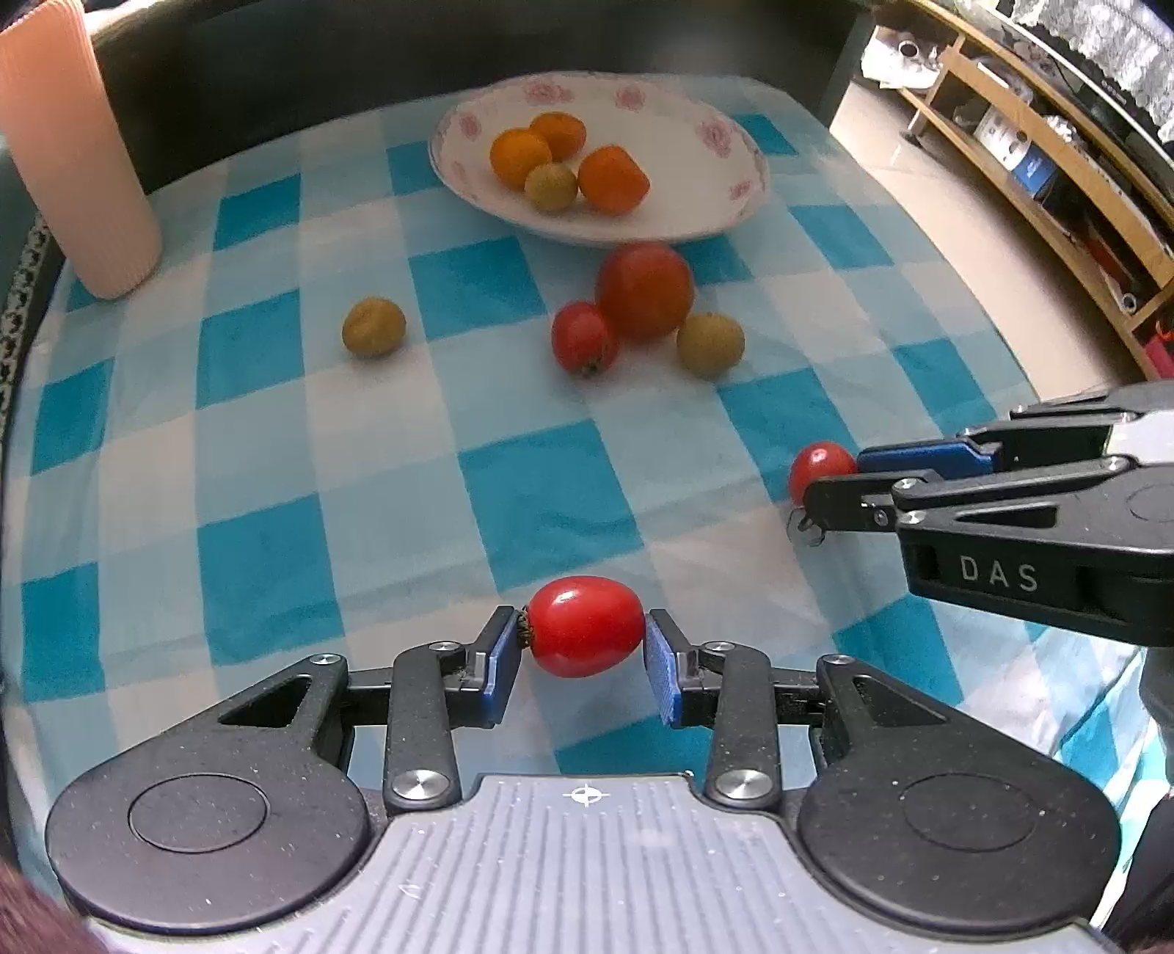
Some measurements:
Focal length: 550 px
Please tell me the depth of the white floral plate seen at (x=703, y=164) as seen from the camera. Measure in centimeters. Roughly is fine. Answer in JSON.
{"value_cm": 28}
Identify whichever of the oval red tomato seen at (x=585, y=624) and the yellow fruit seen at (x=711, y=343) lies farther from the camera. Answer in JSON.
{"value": "yellow fruit"}
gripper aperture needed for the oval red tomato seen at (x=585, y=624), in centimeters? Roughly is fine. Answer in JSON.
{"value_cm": 3}
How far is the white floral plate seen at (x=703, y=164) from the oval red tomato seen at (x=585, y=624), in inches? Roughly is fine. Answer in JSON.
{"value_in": 11}
